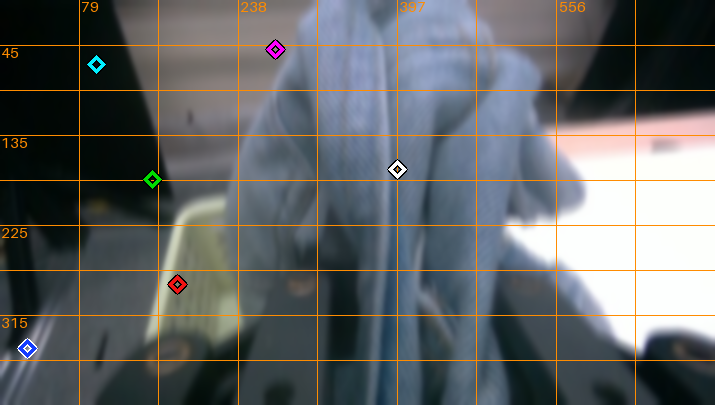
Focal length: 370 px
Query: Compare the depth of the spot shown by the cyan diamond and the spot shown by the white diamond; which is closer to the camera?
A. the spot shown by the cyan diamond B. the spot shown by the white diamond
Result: B
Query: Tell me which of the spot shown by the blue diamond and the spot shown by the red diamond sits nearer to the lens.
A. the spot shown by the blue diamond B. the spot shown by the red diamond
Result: B
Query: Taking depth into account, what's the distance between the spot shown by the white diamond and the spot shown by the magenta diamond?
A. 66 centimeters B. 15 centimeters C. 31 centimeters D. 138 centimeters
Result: D
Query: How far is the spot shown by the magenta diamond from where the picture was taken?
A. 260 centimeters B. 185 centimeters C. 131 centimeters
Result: C
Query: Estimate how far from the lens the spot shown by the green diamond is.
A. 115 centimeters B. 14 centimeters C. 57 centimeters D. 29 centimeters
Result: A
